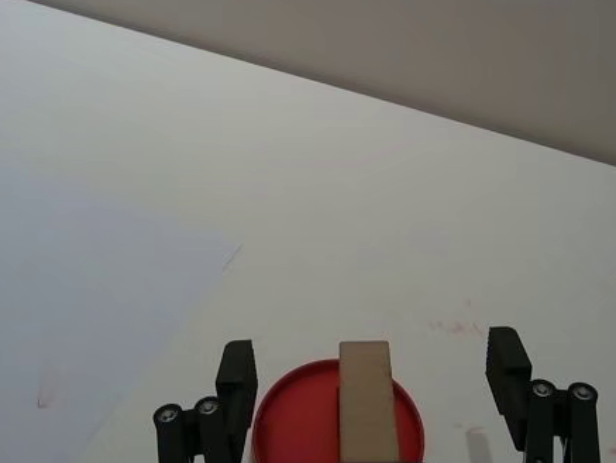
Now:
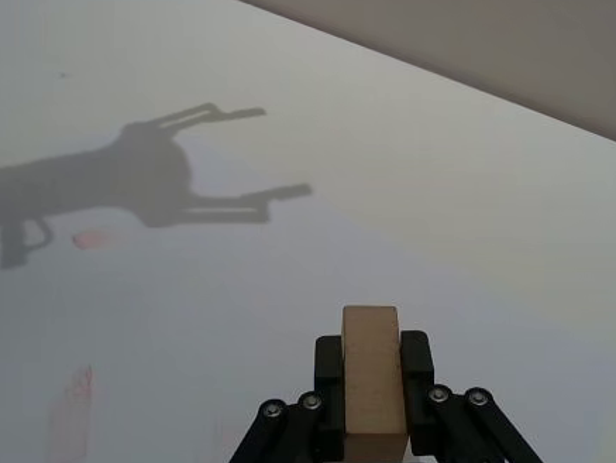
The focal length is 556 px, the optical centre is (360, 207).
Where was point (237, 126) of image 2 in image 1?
out of view
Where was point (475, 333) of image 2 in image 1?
[127, 242]
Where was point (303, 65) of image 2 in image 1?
[6, 39]
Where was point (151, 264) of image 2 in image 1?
out of view
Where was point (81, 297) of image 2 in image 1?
out of view
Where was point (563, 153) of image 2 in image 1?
[242, 90]
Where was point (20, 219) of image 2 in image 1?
out of view
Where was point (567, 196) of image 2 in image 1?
[235, 125]
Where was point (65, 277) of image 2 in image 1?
out of view
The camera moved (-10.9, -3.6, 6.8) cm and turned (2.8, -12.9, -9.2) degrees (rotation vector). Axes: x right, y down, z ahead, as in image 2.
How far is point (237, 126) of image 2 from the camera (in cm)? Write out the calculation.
In image 1: out of view, so can't triangulate
Depth ~ 34.6 cm
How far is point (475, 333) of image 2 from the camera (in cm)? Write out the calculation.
In image 1: (127, 242)
Lens distortion: small
Corrected for the turn = (127, 242) rotated by (-2.8, 12.9, 9.2) degrees = (258, 240)
Shift in x = 258 - 475 = -217 px
Pixels from centre = 258 - 360 = -102 px
Depth = (focal length * move right - pixels from centre * move ahead) / shift = (556 * (-10.9) - (-102) * 6.8) / (-217) = (-6060.4 - (-693.6)) / (-217) = -5366.8 / (-217) = 24.7 cm
